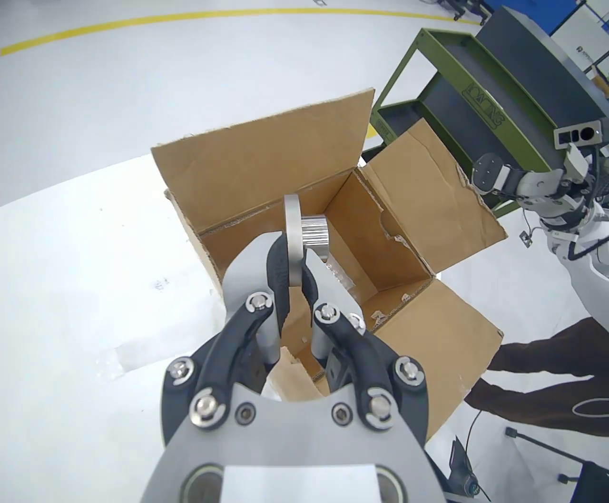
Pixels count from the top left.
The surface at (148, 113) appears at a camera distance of 122.9 cm.
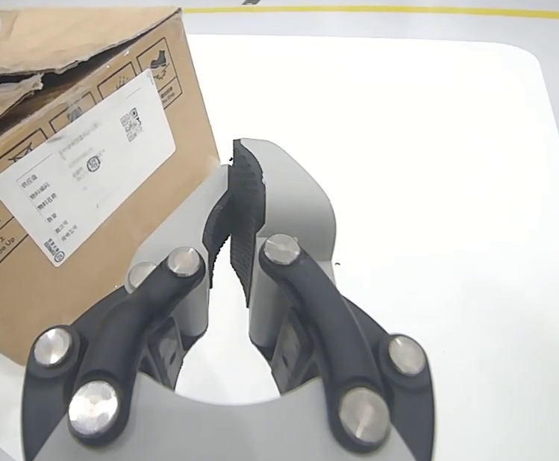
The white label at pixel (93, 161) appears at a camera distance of 22.1 cm.
